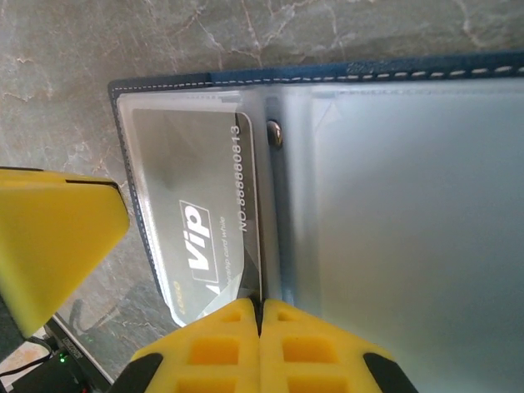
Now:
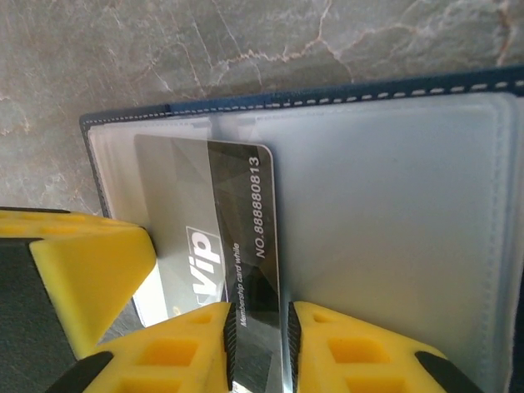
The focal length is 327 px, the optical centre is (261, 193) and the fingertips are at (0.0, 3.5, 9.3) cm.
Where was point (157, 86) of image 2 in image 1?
[201, 39]
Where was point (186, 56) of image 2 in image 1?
[239, 1]
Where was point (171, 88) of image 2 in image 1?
[218, 42]
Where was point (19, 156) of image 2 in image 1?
[41, 124]
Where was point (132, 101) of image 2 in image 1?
[170, 58]
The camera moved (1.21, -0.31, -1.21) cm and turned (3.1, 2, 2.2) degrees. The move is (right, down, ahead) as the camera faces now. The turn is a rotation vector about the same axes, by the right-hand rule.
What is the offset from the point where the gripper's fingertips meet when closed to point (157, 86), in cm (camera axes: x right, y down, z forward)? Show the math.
In image 1: (201, 39)
Lens distortion: small
Without the rotation = (201, 39) rotated by (-3.1, -2, -2.2) degrees = (185, 62)
Shift in x = 185 − 157 = 28 px
Pixels from centre = 185 − 261 = -76 px
Depth = (focal length × move right − pixels from centre × move ahead) / shift = (327 × 1.21 − (-76) × (-1.21)) / 28 = (395.67 − 91.96) / 28 = 303.71 / 28 = 10.8 cm
Right of the camera = (x − centre x) × depth / focal length = (157 − 261) × 10.8 / 327 = -3.4 cm
Down from the camera = (y − centre y) × depth / focal length = (86 − 193) × 10.8 / 327 = -3.5 cm
From the fingertips = (right, down, depth) − fingertips = (-3.4, -3.5, 10.8) − (0.0, 3.5, 9.3) = (-3.4, -7.0, 1.5) cm
If I closed now, would that point be between the fingertips? no
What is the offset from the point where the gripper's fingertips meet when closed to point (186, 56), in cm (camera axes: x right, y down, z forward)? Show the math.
In image 1: (239, 1)
Lens distortion: small
Without the rotation = (239, 1) rotated by (-3.1, -2, -2.2) degrees = (221, 25)
Shift in x = 221 − 186 = 35 px
Pixels from centre = 221 − 261 = -40 px
Depth = (focal length × move right − pixels from centre × move ahead) / shift = (327 × 1.21 − (-40) × (-1.21)) / 35 = (395.67 − 48.4) / 35 = 347.27 / 35 = 9.9 cm
Right of the camera = (x − centre x) × depth / focal length = (186 − 261) × 9.9 / 327 = -2.3 cm
Down from the camera = (y − centre y) × depth / focal length = (56 − 193) × 9.9 / 327 = -4.1 cm
From the fingertips = (right, down, depth) − fingertips = (-2.3, -4.1, 9.9) − (0.0, 3.5, 9.3) = (-2.3, -7.6, 0.6) cm
If I closed now, would that point be between the fingertips? no
